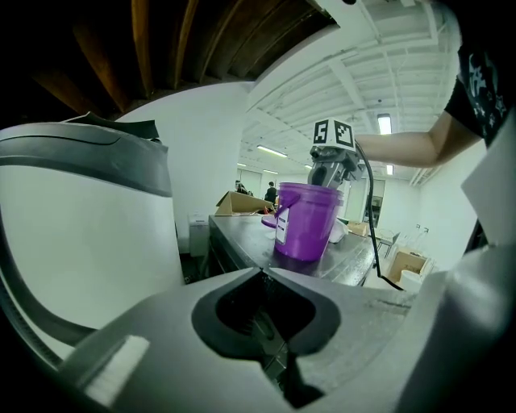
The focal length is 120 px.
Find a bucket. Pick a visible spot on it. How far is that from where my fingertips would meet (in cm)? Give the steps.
Where the fingertips would meet: at (267, 263), depth ≈ 11.0 cm
Bucket: at (305, 217), depth ≈ 23.9 cm
Forward = object depth − fingertip depth = 23.9 − 11.0 = 12.9 cm
Right of the fingertips ≈ 8.5 cm
Down from the fingertips ≈ -3.3 cm
Straight-line distance = √(forward² + right² + down²) = √(12.9² + 8.5² + (-3.3)²) = 15.8 cm
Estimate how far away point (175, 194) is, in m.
1.170
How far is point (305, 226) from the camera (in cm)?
24.1
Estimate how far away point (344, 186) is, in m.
5.281
